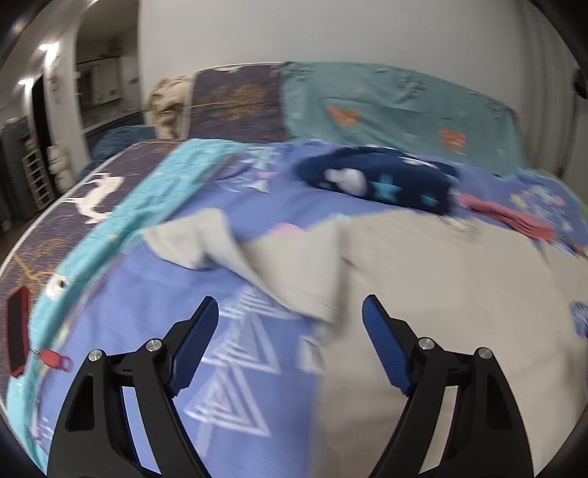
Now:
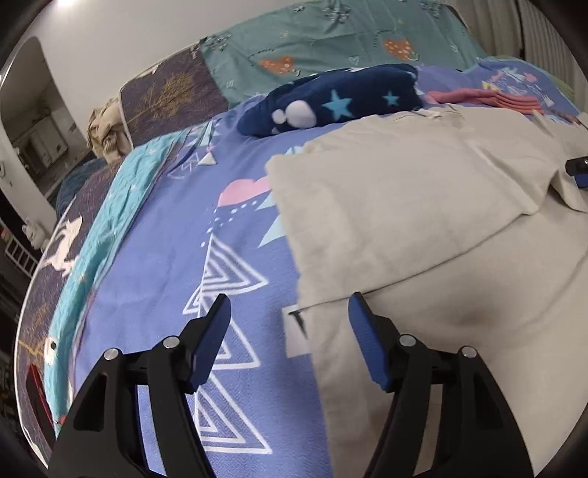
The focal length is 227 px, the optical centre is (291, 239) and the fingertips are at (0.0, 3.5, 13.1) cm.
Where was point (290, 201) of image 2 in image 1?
[329, 263]
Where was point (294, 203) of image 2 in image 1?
[332, 266]
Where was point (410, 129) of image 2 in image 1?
[435, 235]
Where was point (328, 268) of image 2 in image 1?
[348, 320]
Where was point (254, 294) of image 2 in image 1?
[285, 321]
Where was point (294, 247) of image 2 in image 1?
[324, 298]
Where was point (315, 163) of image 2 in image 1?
[356, 239]
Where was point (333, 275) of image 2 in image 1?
[347, 326]
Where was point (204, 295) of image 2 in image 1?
[244, 308]
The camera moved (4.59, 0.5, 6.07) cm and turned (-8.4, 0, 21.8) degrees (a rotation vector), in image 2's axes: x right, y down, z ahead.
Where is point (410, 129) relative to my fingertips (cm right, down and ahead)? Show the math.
In image 1: (435, 235)
Lens distortion: too large to triangulate
Estimated depth ≈ 22.9 cm
Right of the camera ≈ 14.7 cm
Down from the camera ≈ -13.5 cm
Offset = (right, down, depth) − fingertips = (14.7, -13.5, 22.9) − (0.0, 3.5, 13.1) = (14.7, -17.0, 9.8) cm
Is that point where the fingertips would close? no
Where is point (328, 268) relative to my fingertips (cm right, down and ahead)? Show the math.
In image 1: (348, 320)
Lens distortion: too large to triangulate
Estimated depth ≈ 14.4 cm
Right of the camera = (x − centre x) × depth / focal length = (328 − 291) × 14.4 / 227 = 2.3 cm
Down from the camera = (y − centre y) × depth / focal length = (268 − 239) × 14.4 / 227 = 1.8 cm
Offset = (right, down, depth) − fingertips = (2.3, 1.8, 14.4) − (0.0, 3.5, 13.1) = (2.3, -1.7, 1.3) cm
Is that point where the fingertips would close? no
